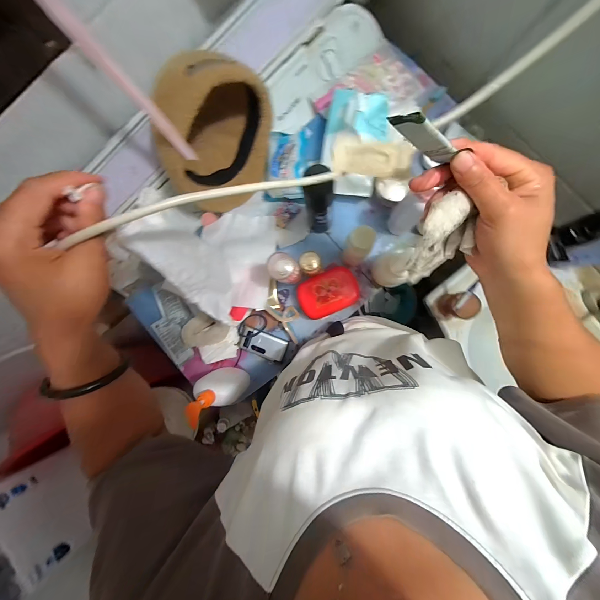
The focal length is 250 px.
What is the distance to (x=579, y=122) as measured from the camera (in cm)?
47.2

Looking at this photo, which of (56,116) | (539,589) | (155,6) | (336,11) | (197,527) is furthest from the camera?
(336,11)

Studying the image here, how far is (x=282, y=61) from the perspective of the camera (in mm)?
515

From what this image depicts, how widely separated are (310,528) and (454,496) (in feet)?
0.33

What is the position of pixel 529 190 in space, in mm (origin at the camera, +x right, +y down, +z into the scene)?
(181, -87, 202)

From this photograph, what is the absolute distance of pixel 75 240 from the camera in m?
0.19

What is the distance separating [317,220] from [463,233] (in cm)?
27.7

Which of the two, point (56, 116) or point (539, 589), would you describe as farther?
point (56, 116)

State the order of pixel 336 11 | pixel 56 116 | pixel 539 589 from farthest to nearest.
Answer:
pixel 336 11, pixel 56 116, pixel 539 589

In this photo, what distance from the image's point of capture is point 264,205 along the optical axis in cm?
54.6

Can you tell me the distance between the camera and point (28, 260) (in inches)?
6.77

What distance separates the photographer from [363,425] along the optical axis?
21.5 centimetres

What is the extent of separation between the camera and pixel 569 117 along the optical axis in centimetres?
48.1

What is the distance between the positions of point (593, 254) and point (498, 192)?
0.56 meters

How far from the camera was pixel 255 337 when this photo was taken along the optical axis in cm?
55.3

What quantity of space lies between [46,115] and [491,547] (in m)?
0.74

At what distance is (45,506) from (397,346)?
1392 mm

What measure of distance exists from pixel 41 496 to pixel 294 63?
158.6cm

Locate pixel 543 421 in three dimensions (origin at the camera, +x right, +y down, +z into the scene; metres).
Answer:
(0.220, 0.109, 0.230)

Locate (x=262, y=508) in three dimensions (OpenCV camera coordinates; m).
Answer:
(-0.029, 0.163, 0.200)

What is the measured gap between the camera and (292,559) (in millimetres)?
172

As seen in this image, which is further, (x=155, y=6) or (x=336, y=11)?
(x=336, y=11)
